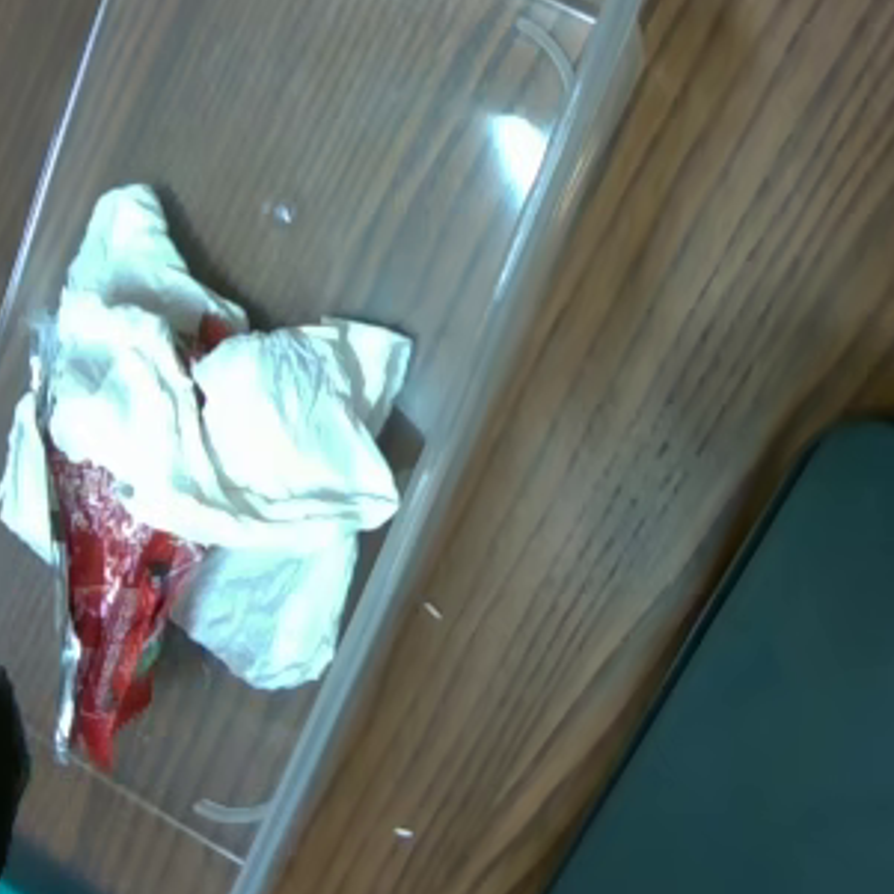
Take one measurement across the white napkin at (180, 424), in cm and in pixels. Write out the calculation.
True span ≈ 10.2 cm
Opposite edges: (48, 347), (361, 530)
Span in the image = √((361 − 48)² + (530 − 347)²) = 363 px
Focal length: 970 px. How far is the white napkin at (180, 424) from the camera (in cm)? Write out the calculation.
Depth = focal length × true span ÷ span in the image = 970 × 10.2 ÷ 363 = 27.3 cm
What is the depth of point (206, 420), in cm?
26.2
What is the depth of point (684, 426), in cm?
26.3
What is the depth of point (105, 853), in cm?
33.8
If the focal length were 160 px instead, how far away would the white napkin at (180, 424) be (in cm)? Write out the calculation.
Depth = focal length × true span ÷ span in the image = 160 × 10.2 ÷ 363 = 4.5 cm
